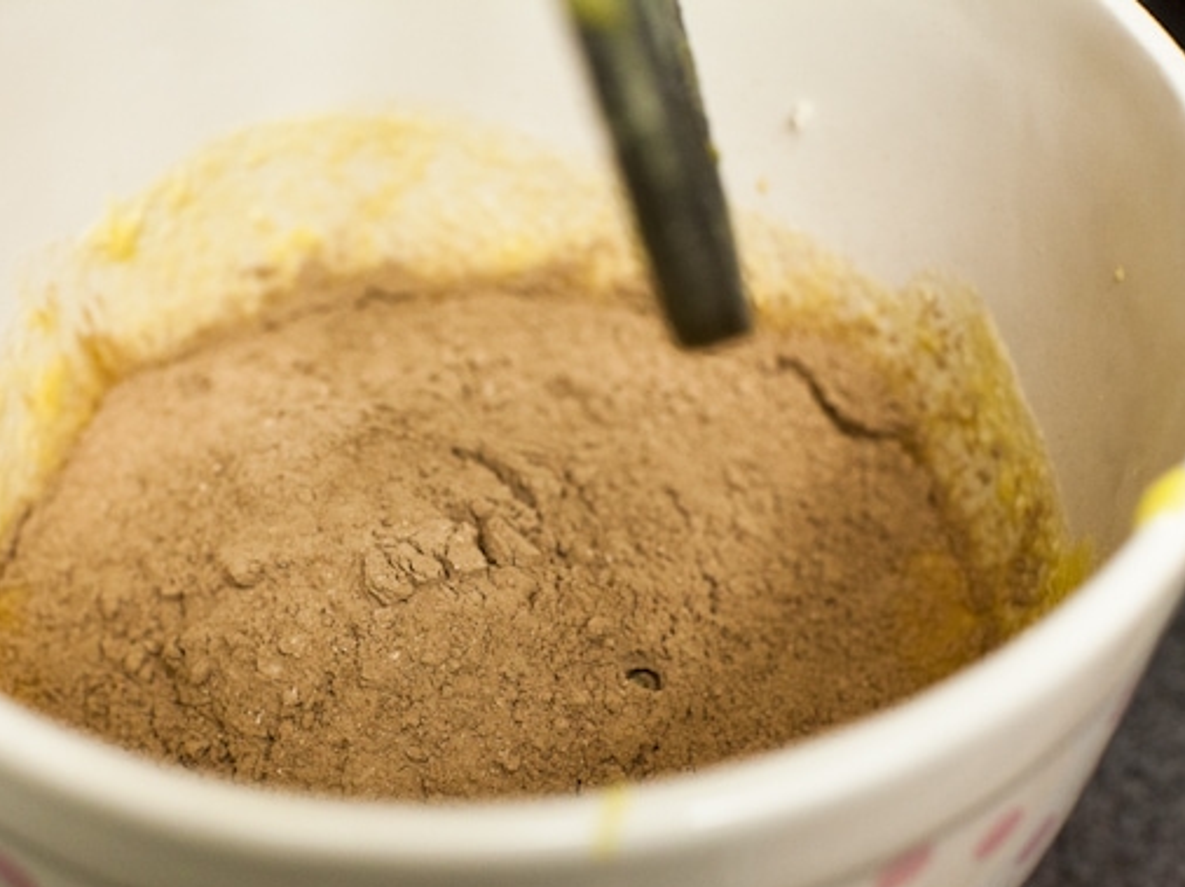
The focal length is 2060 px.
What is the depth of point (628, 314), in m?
0.376
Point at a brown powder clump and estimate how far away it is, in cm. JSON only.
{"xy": [478, 548], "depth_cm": 31.8}
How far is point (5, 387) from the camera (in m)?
0.337
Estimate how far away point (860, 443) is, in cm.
35.2
